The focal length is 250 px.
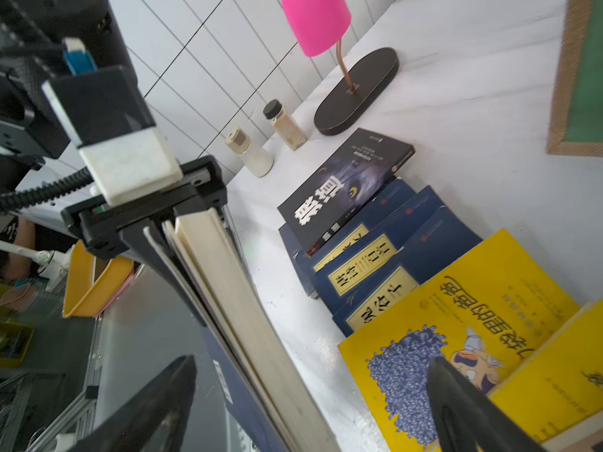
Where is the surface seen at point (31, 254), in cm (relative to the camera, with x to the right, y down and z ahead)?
(-112.6, 11.3, 109.1)

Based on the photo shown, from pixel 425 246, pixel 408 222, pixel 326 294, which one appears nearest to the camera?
pixel 425 246

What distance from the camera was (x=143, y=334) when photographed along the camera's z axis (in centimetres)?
63.7

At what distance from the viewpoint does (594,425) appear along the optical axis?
169 millimetres

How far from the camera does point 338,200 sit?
15.30 inches

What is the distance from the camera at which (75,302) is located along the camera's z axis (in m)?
0.811

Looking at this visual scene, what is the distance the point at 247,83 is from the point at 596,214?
0.687 meters

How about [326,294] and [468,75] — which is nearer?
[326,294]

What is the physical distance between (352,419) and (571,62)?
0.395 m

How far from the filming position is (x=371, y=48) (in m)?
0.610

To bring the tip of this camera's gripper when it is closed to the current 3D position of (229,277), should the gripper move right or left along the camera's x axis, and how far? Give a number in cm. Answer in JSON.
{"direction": "left", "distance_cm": 3.2}

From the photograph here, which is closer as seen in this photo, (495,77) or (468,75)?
(495,77)

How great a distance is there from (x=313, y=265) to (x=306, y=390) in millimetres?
262

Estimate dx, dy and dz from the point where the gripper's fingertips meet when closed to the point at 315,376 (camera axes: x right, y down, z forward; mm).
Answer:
(16, 140, 246)

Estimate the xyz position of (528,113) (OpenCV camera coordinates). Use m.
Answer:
(0.302, -0.138, 0.324)

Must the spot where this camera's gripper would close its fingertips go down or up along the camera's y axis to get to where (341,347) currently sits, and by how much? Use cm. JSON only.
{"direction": "down", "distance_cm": 7.8}

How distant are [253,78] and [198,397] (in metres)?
0.671

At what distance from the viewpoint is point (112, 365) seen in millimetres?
662

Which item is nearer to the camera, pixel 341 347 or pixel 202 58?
pixel 341 347

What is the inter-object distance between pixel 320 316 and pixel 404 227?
172 mm

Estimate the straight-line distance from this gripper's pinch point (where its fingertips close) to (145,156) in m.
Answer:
0.105

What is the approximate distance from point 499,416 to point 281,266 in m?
0.415

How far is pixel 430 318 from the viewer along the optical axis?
0.832 feet

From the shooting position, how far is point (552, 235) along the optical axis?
25.6 centimetres

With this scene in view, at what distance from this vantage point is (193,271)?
3.92 inches

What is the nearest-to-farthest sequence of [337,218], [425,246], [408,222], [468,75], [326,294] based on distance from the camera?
1. [425,246]
2. [408,222]
3. [326,294]
4. [337,218]
5. [468,75]

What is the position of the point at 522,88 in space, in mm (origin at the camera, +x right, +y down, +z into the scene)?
(312, -181, 345)
